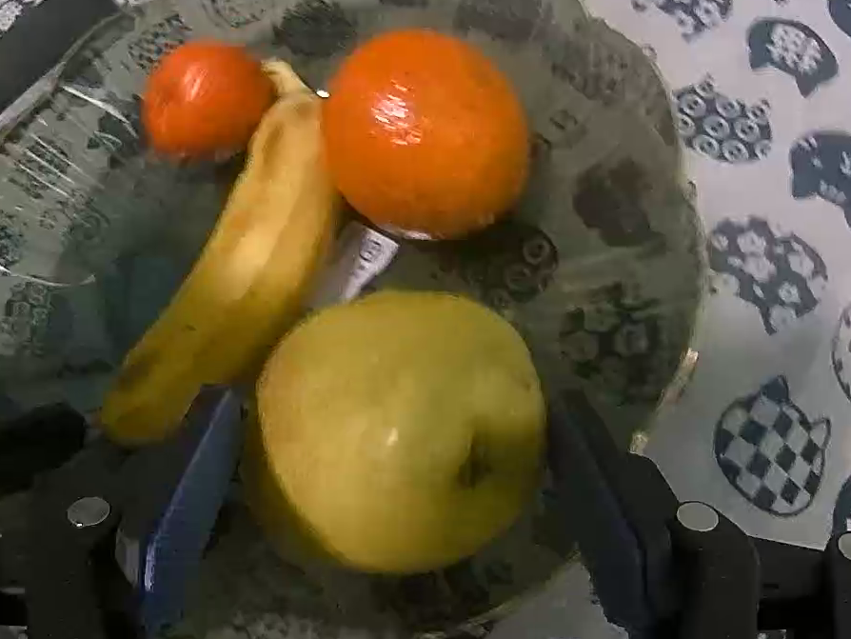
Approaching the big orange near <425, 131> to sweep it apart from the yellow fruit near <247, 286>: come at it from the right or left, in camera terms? left
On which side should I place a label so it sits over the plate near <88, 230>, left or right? left
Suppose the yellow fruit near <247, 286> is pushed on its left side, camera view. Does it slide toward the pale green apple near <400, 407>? yes
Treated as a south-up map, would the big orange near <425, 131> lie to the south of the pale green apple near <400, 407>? yes
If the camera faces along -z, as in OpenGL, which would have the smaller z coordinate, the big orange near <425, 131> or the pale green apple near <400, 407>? the big orange
